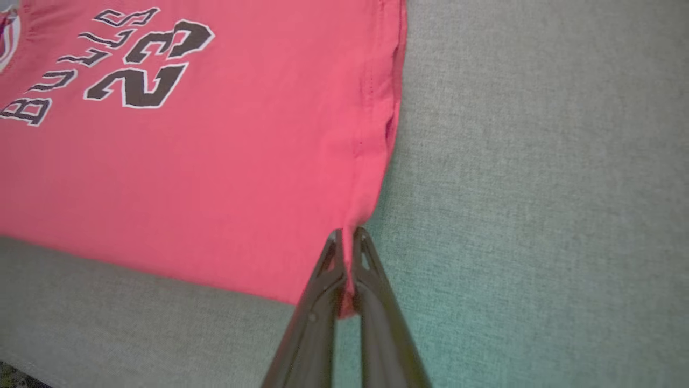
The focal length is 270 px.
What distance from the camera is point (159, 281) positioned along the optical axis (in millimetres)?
151

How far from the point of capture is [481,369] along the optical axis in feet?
0.384

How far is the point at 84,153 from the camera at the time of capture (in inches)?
6.52

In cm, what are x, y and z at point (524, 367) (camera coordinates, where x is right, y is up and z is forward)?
(7.9, -6.7, 11.5)

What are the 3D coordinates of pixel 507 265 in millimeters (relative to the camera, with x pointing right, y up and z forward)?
(79, -25, 127)

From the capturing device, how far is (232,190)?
0.148m

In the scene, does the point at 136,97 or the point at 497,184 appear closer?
the point at 497,184

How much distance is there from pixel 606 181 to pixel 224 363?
219mm

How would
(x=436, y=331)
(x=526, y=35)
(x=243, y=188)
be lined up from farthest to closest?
(x=526, y=35), (x=243, y=188), (x=436, y=331)

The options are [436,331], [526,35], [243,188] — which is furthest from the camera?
[526,35]

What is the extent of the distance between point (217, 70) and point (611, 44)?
0.870ft

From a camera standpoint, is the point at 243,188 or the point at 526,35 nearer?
the point at 243,188

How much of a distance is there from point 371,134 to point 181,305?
13.9cm

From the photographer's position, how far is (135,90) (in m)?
0.181

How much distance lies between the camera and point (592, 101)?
15.0cm

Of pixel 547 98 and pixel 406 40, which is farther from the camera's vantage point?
pixel 406 40

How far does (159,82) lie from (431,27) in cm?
19.4

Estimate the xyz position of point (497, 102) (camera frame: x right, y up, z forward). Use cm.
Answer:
(9.1, 6.7, 15.6)

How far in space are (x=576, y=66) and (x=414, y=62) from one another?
0.101 m

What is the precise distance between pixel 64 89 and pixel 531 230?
0.328m

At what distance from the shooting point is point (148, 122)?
16.9 centimetres

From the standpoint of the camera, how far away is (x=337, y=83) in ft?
0.524

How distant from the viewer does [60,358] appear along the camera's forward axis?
15.1 centimetres
